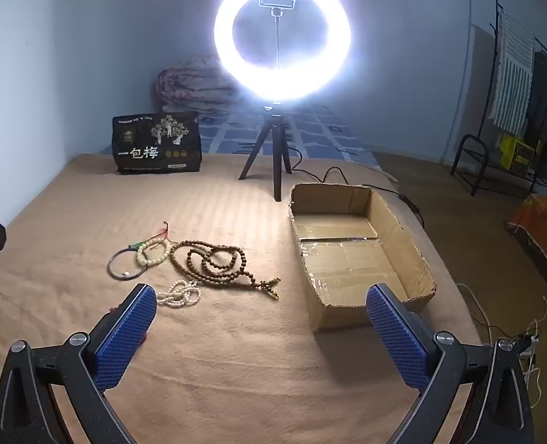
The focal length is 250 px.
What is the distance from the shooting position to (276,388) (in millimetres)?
228

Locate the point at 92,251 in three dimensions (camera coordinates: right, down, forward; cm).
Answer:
(-31.4, 5.5, 35.4)

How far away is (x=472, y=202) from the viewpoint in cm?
131.7

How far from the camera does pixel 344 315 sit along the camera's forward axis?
258mm

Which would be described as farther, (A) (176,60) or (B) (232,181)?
(A) (176,60)

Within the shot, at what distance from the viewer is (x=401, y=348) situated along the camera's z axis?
0.074 m

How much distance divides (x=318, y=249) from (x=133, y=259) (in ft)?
0.989

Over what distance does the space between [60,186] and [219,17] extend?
0.589 metres

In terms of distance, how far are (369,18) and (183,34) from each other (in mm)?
1264

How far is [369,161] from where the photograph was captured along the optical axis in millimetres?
778

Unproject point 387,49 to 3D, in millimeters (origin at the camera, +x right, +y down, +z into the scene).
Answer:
(829, -1200, 1331)

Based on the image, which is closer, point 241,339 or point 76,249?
point 241,339

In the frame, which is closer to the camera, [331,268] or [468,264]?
[331,268]

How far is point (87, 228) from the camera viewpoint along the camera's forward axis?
1.300 ft

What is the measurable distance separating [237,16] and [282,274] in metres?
0.483

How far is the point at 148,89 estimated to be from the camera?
3.423 feet

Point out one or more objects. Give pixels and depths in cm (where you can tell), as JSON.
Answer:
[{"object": "pearl strand", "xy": [179, 294]}, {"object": "box", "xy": [356, 251], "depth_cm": 40.4}, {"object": "necklace", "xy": [212, 262]}]

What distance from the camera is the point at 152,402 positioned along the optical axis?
19.3cm
